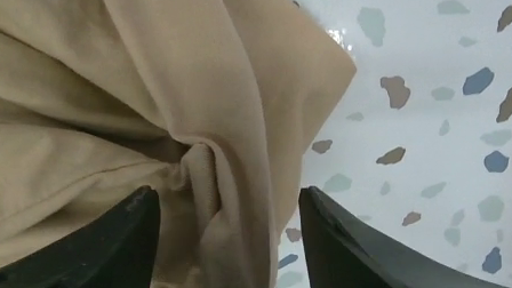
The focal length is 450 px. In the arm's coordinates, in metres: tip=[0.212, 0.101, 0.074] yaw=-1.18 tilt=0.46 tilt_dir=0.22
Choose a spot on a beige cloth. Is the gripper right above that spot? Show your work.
Beige cloth: pixel (44, 10)
Going straight down, the gripper lands at: (227, 197)
Error right in the image: about -0.058 m
Error up in the image: about 0.057 m
Image right, in the arm's axes = (cos(yaw), sin(yaw)) = (cos(-1.18), sin(-1.18)) = (0.381, -0.925)
Image up, in the arm's axes = (-sin(yaw), cos(yaw)) = (0.925, 0.381)
Move = error right * image right + error up * image up = -0.058 * (0.381, -0.925) + 0.057 * (0.925, 0.381) = (0.031, 0.075) m
New position = tip + move = (0.212, 0.101) + (0.031, 0.075) = (0.243, 0.176) m
Length of the move = sqrt(0.031^2 + 0.075^2) = 0.081 m
Lined up (within 0.02 m)? 0.081 >= 0.02, so no
